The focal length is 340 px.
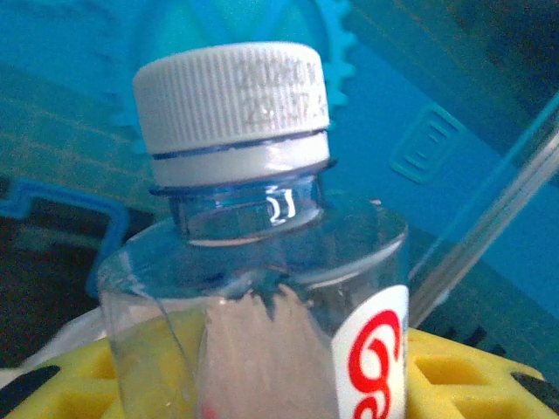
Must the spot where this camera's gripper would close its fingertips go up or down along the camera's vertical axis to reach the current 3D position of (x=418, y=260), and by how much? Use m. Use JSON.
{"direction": "down", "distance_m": 0.074}

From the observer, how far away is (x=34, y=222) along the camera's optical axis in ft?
1.23

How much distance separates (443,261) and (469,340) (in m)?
0.17

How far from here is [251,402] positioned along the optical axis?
5.0 centimetres

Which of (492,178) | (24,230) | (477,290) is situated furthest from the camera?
(477,290)

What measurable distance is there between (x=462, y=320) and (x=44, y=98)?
79.8 cm

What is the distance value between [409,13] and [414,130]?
16.5 cm

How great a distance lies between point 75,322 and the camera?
8.88 inches

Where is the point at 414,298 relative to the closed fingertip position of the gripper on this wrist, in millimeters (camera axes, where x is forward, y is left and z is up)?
(681, -307, -172)

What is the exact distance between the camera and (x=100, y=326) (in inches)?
9.17

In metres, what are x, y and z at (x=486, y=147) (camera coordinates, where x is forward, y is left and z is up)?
(0.597, -0.366, 0.110)

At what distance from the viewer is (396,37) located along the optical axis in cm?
42.3

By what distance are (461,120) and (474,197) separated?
197mm

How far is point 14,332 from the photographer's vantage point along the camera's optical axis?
0.44 metres

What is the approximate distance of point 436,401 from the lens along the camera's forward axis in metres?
0.05

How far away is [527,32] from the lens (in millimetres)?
494

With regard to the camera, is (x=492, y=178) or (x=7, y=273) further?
(x=492, y=178)

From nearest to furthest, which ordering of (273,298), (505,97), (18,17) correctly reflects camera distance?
(273,298) → (18,17) → (505,97)

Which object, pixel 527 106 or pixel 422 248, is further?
pixel 422 248

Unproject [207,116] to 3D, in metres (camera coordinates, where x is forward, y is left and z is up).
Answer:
(0.060, 0.013, 0.016)

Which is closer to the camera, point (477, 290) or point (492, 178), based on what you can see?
point (492, 178)

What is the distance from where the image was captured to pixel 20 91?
307 millimetres

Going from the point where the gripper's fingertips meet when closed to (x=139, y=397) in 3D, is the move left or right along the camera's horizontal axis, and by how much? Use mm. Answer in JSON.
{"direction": "left", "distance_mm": 23}

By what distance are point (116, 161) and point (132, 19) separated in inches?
5.68

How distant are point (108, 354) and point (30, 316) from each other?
0.48m

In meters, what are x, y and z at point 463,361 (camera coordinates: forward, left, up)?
(0.068, -0.037, -0.031)

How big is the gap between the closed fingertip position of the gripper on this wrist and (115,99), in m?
0.33
